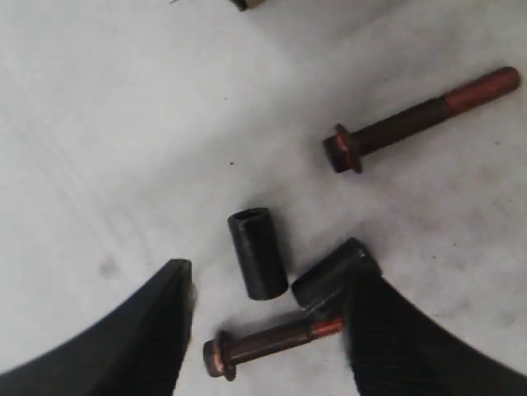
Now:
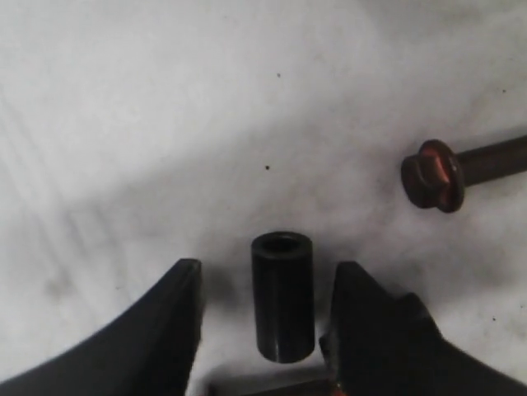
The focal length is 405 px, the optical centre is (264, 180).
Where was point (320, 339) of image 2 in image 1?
[293, 283]
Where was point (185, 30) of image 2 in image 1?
[161, 81]
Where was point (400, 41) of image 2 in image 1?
[305, 58]
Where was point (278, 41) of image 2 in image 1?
[221, 75]
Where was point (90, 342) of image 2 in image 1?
on the gripper
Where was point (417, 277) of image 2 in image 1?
[361, 230]
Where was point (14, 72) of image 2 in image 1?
[62, 127]
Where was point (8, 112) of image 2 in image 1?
[62, 154]
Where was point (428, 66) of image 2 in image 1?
[329, 71]
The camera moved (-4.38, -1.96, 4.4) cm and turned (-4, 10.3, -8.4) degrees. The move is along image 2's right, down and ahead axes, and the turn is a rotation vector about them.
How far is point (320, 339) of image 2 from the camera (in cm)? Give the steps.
Same point in image 1: (293, 283)
Lens distortion: small
With the camera's turn undone = (293, 283) rotated by (4, -10.3, 8.4) degrees = (207, 252)
Disparity in x = 207 − 320 = -113 px
Pixels from centre = 207 − 264 = -57 px
Depth = (focal length × move right − pixels from centre × move ahead) ÷ disparity = (405 × (-4.38) − (-57) × 4.4) ÷ (-113) = (-1773.9 − (-250.8)) ÷ (-113) = -1523.1 ÷ (-113) = 13.5 cm
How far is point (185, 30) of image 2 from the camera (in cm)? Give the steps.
Same point in image 1: (161, 81)
Lens distortion: small
With the camera's turn undone = (161, 81) rotated by (4, -10.3, 8.4) degrees = (95, 22)
Disparity in x = 95 − 185 = -90 px
Pixels from centre = 95 − 264 = -169 px
Depth = (focal length × move right − pixels from centre × move ahead) ÷ disparity = (405 × (-4.38) − (-169) × 4.4) ÷ (-90) = (-1773.9 − (-743.6)) ÷ (-90) = -1030.3 ÷ (-90) = 11.4 cm
